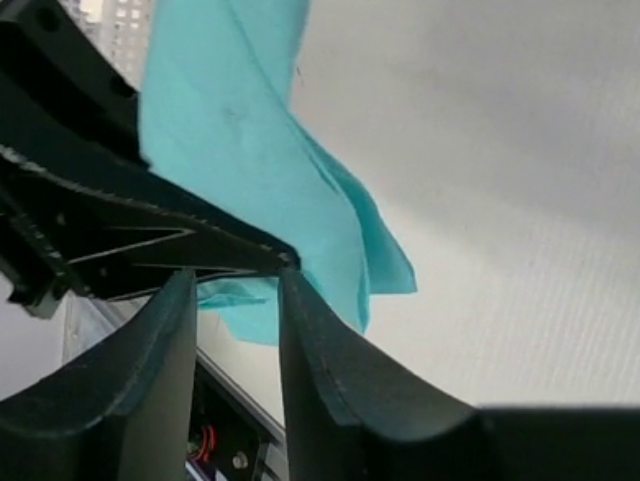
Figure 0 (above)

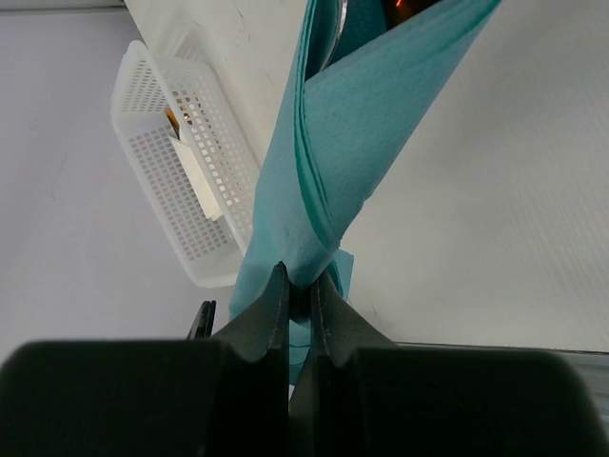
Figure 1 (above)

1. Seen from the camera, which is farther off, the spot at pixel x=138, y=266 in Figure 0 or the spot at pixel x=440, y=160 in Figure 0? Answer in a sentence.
The spot at pixel x=440, y=160 in Figure 0 lies farther out.
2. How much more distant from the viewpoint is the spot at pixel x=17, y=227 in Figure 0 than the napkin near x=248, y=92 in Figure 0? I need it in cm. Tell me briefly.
by 4.5 centimeters
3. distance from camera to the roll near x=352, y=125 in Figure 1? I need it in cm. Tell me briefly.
Close to 9.4 centimeters.
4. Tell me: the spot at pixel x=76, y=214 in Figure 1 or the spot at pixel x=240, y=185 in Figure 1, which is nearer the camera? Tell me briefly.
The spot at pixel x=240, y=185 in Figure 1.
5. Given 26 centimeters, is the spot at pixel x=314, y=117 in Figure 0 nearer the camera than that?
No.
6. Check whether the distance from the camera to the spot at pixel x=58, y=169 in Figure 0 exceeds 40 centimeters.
No.
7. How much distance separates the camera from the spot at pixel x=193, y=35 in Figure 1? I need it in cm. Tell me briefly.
Close to 55.6 centimeters.
